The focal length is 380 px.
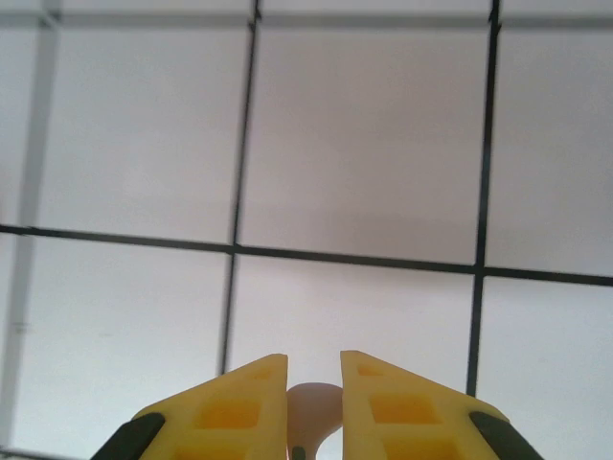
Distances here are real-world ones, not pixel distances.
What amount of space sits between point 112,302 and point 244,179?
80 millimetres

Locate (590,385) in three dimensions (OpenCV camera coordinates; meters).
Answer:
(0.107, 0.057, 0.141)

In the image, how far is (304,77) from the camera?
16.0 cm

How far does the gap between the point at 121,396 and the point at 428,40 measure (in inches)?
7.86

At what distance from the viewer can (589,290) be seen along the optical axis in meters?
0.143

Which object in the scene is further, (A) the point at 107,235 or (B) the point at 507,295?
(A) the point at 107,235

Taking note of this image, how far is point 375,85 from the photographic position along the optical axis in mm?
156

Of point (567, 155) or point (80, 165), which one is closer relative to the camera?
point (567, 155)

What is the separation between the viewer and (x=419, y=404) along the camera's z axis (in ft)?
0.230

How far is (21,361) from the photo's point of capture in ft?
0.558

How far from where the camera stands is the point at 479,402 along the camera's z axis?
0.215 ft

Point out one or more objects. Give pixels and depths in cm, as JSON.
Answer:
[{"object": "pale pinkish earbud", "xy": [311, 410], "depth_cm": 9.2}]

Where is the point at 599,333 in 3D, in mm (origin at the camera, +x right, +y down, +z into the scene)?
(111, 38, 141)

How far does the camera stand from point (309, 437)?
89 mm

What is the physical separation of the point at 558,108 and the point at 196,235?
15.5 centimetres

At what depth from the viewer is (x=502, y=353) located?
0.145 meters

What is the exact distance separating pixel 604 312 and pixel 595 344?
0.012 m
